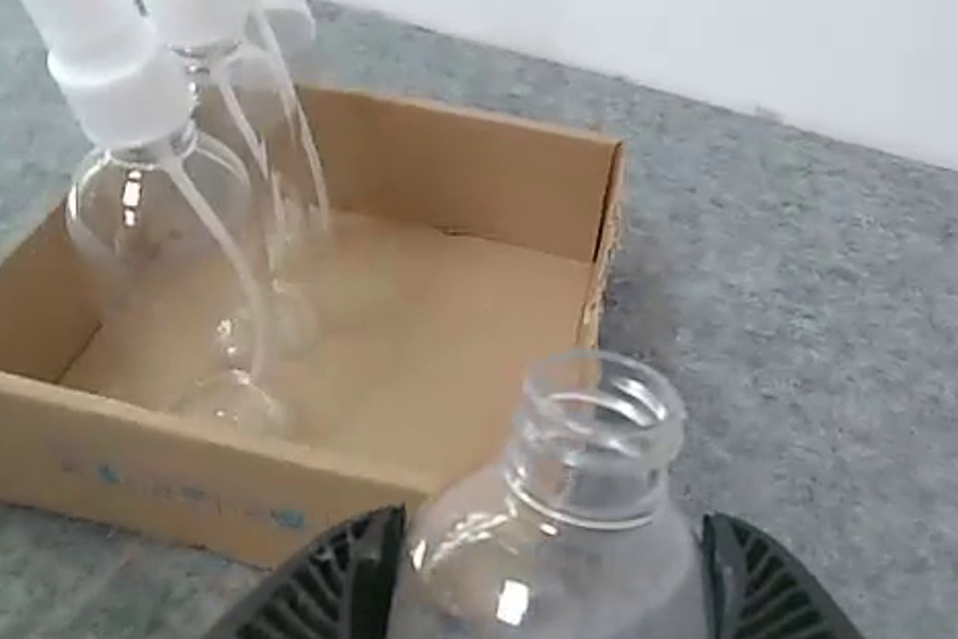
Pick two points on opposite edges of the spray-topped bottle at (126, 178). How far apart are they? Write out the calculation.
Real span ~ 4.0 cm
Edge pixels: (68, 194), (229, 150)
Span in pixels = sqrt((229 - 68)**2 + (194 - 150)**2) = 167 px
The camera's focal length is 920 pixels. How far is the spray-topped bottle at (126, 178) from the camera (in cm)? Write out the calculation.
Depth = focal length * real span / span in pixels = 920 * 4.0 / 167 = 22.0 cm
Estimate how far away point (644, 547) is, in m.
0.12
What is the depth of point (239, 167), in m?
0.23
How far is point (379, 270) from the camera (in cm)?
36.7
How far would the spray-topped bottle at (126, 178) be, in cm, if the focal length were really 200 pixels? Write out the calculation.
Depth = focal length * real span / span in pixels = 200 * 4.0 / 167 = 4.8 cm
